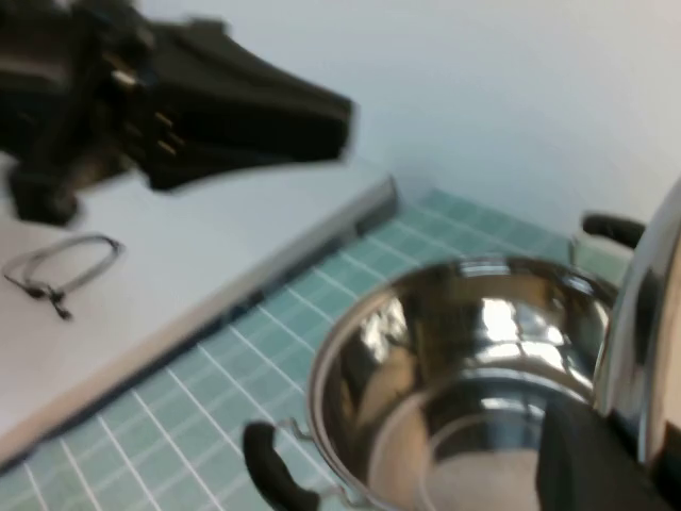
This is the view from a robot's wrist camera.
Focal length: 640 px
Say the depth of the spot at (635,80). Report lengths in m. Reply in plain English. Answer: The distance between the lens and the spot at (635,80) is 0.518 m.
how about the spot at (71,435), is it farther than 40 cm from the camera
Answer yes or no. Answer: Yes
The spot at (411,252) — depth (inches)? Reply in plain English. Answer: Measured from the camera, the spot at (411,252) is 28.2 in away.
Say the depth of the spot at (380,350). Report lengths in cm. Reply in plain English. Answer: Seen from the camera, the spot at (380,350) lies at a depth of 51.6 cm.
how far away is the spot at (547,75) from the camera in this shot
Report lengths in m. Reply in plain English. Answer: The camera is separated from the spot at (547,75) by 0.585 m.
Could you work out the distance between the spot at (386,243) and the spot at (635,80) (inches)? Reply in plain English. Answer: In the real scene, the spot at (386,243) and the spot at (635,80) are separated by 12.3 in, point to point.
